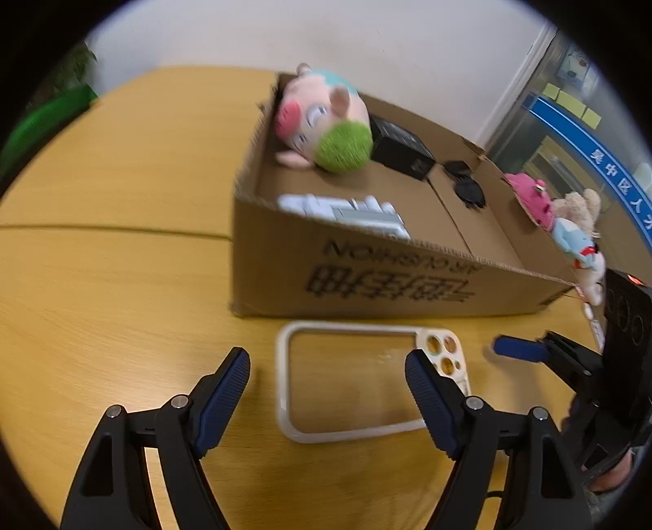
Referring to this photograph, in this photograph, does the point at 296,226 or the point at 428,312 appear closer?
the point at 296,226

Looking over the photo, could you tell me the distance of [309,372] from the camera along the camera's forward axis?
0.480 feet

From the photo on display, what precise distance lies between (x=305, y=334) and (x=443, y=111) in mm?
1048

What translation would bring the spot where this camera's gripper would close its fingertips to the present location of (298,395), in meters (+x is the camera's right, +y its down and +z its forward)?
(-0.017, 0.032, 0.006)

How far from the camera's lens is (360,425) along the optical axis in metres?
0.136

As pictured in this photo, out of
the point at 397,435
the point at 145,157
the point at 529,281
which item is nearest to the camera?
the point at 397,435

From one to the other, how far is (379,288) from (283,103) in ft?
0.719

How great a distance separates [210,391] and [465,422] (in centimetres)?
9.0

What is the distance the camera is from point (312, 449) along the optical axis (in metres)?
0.121

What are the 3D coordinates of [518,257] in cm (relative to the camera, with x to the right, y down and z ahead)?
(33.7, -4.3, 34.6)

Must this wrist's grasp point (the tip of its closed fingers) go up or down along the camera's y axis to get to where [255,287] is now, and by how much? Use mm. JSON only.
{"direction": "up", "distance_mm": 32}

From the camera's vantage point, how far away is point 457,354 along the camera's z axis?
0.581ft

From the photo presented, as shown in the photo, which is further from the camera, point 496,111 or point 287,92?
point 496,111

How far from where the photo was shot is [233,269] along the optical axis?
0.365ft

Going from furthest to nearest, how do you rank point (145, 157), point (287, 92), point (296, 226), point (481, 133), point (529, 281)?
point (481, 133)
point (287, 92)
point (145, 157)
point (529, 281)
point (296, 226)

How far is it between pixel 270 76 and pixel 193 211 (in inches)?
24.89

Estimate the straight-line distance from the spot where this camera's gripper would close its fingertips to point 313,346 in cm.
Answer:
2.8

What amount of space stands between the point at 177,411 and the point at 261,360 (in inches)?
3.03

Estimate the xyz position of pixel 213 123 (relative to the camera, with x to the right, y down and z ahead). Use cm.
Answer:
(-16.1, -22.4, 27.7)

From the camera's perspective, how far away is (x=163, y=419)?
0.060 metres

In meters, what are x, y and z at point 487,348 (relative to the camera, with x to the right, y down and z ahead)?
(0.161, 0.067, 0.209)

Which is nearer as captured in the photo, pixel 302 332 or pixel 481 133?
pixel 302 332

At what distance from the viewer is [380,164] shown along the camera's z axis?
0.324 meters

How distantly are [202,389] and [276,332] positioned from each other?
0.078m

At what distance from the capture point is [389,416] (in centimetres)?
14.5

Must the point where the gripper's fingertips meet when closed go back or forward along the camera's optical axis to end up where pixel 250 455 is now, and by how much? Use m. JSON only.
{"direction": "back", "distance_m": 0.023}

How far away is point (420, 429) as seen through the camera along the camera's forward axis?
14.5cm
